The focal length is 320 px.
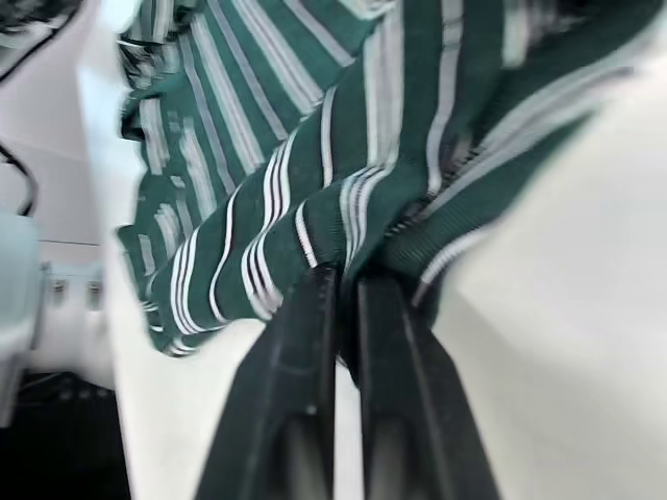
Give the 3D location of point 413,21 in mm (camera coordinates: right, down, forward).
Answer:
(26, -81, 105)

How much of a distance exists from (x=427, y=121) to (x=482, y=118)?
0.59 inches

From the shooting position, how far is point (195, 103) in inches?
8.37

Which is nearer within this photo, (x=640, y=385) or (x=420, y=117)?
(x=640, y=385)

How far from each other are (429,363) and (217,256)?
0.12 m

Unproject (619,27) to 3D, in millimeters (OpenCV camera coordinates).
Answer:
(69, -58, 74)

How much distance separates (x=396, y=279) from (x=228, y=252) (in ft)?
0.30

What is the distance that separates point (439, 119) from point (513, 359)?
71 mm

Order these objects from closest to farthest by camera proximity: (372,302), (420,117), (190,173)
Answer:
(372,302) → (420,117) → (190,173)

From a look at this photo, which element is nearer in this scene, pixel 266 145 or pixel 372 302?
pixel 372 302

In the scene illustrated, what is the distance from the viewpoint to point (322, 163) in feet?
0.38

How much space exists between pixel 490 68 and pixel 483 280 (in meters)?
0.06

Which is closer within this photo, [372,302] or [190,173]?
[372,302]

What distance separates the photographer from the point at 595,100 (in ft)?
0.26

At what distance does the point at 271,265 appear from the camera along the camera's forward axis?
11.5 centimetres

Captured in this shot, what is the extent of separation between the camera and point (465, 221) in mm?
85

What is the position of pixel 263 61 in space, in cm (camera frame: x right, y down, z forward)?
(-3.9, -10.8, 16.8)

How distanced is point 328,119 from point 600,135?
0.08m

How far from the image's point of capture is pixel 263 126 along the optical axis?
160 millimetres

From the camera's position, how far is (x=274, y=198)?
129mm

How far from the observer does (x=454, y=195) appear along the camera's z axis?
8.6cm

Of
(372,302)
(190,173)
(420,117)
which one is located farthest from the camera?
(190,173)

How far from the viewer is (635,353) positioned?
0.07m
